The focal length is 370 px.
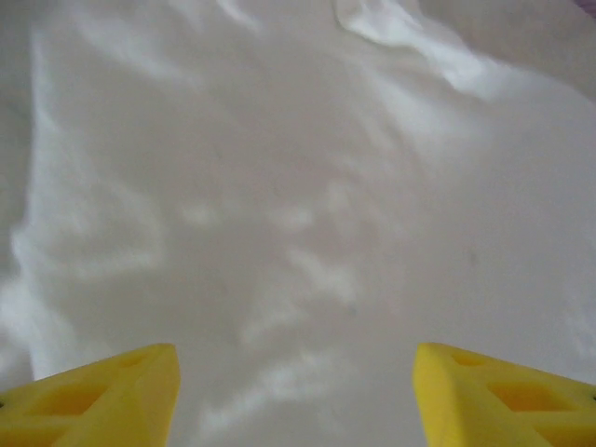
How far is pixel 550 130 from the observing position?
280mm

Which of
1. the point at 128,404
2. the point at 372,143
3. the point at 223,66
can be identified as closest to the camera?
the point at 128,404

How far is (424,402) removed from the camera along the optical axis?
87mm

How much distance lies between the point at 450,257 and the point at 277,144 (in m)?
0.127

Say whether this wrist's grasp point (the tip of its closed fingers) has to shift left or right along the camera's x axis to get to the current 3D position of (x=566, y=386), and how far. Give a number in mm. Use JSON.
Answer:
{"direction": "right", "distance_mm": 50}

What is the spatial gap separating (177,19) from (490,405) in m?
0.188

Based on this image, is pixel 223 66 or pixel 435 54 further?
pixel 435 54

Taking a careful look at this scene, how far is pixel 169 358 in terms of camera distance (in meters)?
0.088

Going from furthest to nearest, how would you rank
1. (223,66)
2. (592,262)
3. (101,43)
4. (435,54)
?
(592,262) → (435,54) → (223,66) → (101,43)

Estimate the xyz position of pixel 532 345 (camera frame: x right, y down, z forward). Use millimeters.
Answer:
(164, 83, 248)

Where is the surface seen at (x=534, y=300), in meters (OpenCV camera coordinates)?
(0.169, 0.053, 0.253)

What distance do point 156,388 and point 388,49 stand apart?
0.717 feet

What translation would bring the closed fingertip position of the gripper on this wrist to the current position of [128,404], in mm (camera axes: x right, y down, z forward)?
(-31, -2, -25)

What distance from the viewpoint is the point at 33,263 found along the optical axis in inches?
5.44

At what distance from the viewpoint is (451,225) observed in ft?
0.747

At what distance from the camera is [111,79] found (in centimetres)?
15.5

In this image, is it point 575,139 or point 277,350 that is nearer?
point 277,350

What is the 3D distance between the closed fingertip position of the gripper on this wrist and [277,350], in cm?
8.6

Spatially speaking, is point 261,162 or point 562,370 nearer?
point 261,162

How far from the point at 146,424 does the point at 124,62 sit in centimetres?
14.6

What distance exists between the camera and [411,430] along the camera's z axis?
20.1 centimetres

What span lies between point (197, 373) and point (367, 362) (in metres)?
0.089

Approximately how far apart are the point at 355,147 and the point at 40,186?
0.492 feet

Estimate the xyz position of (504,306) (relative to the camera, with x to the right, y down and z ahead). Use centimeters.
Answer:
(14.0, 5.4, 24.0)

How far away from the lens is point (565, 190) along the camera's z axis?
28.1cm

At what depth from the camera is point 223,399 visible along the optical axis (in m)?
0.162

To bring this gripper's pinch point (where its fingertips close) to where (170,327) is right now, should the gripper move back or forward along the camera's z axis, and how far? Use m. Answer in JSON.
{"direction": "forward", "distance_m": 0.063}
